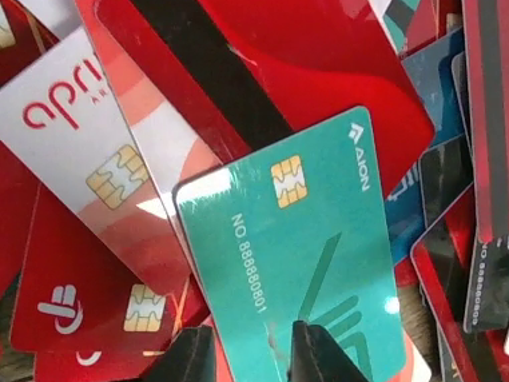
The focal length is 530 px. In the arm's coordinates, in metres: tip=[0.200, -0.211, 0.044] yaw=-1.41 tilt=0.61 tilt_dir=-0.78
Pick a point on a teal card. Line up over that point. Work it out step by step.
Teal card: pixel (282, 225)
Going straight down, the gripper lands at: (198, 311)
Error right in the image ≈ 0.021 m
Error up in the image ≈ 0.018 m
Image right, in the arm's axes = (cos(yaw), sin(yaw)) = (cos(-1.41), sin(-1.41)) = (0.160, -0.987)
Image up, in the arm's axes = (-sin(yaw), cos(yaw)) = (0.987, 0.160)
Move = error right × image right + error up × image up = 0.021 × (0.160, -0.987) + 0.018 × (0.987, 0.160) = (0.021, -0.018) m
Target = tip + move = (0.200, -0.211) + (0.021, -0.018) = (0.221, -0.229) m
Length of the move = √(0.021² + (-0.018)²) = 0.028 m
Lined up before moving (within 0.02 m)? 0.028 ≥ 0.02, so no
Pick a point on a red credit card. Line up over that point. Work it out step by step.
Red credit card: pixel (250, 22)
Going straight down, the gripper lands at: (198, 311)
Error right in the image ≈ 0.010 m
Error up in the image ≈ 0.063 m
Image right, in the arm's axes = (cos(yaw), sin(yaw)) = (cos(-1.41), sin(-1.41)) = (0.160, -0.987)
Image up, in the arm's axes = (-sin(yaw), cos(yaw)) = (0.987, 0.160)
Move = error right × image right + error up × image up = 0.010 × (0.160, -0.987) + 0.063 × (0.987, 0.160) = (0.064, 0.000) m
Target = tip + move = (0.200, -0.211) + (0.064, 0.000) = (0.264, -0.211) m
Length of the move = √(0.064² + 0.000²) = 0.064 m
Lined up before moving (within 0.02 m)? 0.064 ≥ 0.02, so no
